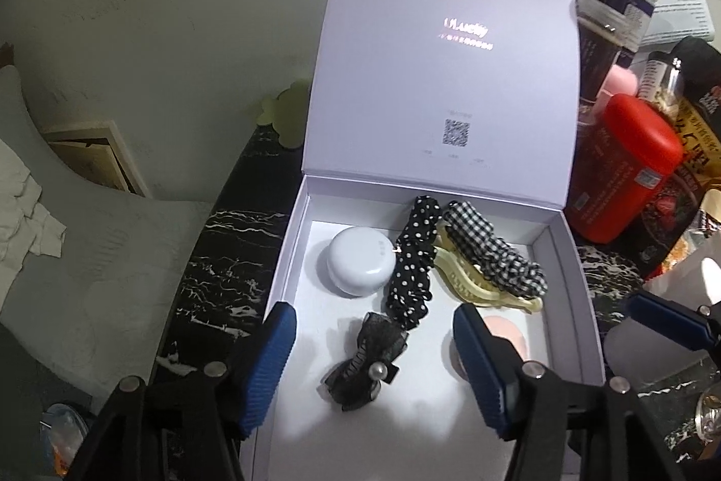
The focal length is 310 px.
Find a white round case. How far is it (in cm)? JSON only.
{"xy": [358, 261], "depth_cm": 21.4}
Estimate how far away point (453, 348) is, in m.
0.22
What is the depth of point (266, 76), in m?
0.43
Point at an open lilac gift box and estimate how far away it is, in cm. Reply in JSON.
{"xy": [284, 263], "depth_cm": 19.4}
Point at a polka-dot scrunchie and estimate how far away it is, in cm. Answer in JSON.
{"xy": [414, 263], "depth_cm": 22.4}
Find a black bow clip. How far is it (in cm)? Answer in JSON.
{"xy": [368, 360], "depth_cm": 17.4}
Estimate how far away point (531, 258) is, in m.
0.27
